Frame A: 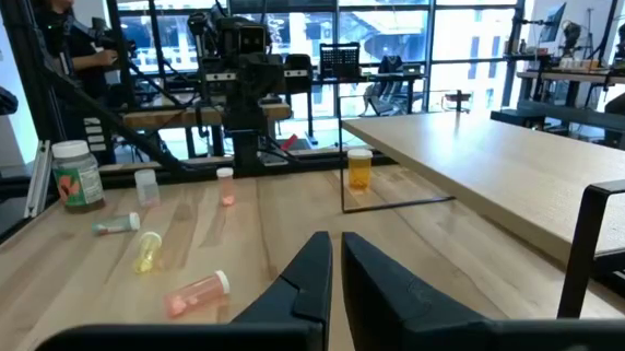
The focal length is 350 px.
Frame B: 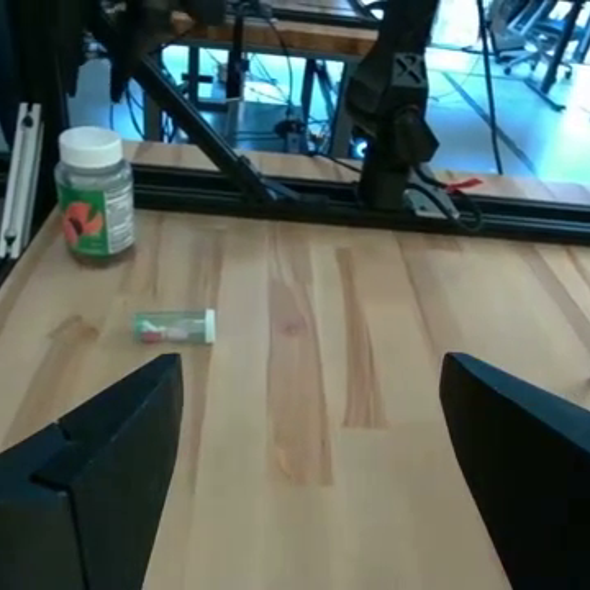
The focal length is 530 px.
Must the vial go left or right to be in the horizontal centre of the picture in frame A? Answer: right
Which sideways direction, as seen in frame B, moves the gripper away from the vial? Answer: right
